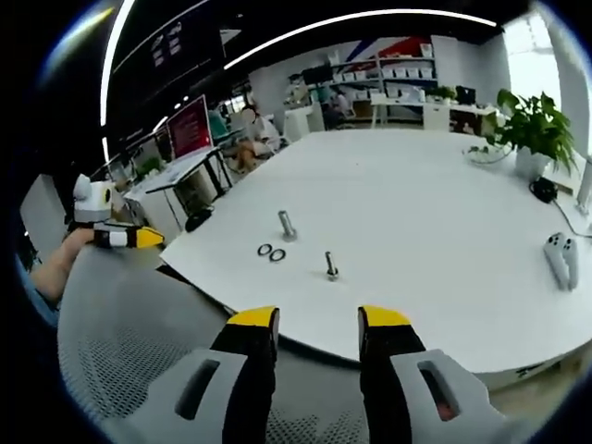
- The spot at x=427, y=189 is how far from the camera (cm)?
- Its depth is about 46.1 centimetres.
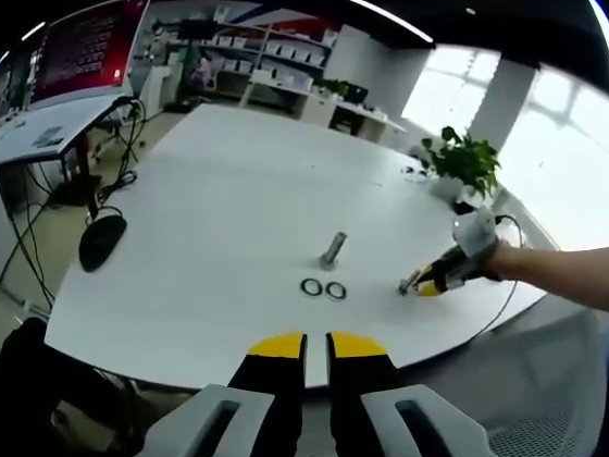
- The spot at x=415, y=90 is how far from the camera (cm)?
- Its depth is about 343.5 centimetres.
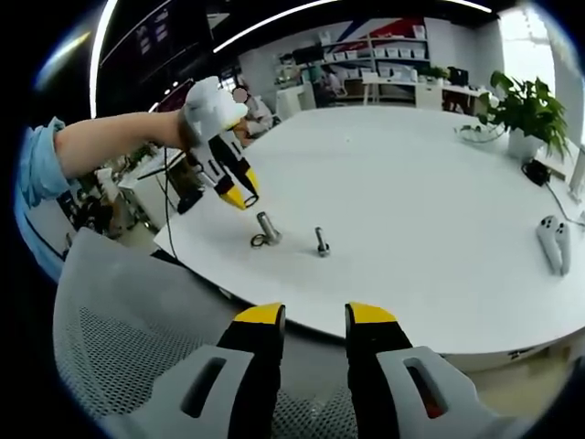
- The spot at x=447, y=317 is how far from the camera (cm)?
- Its depth is about 18.5 centimetres.
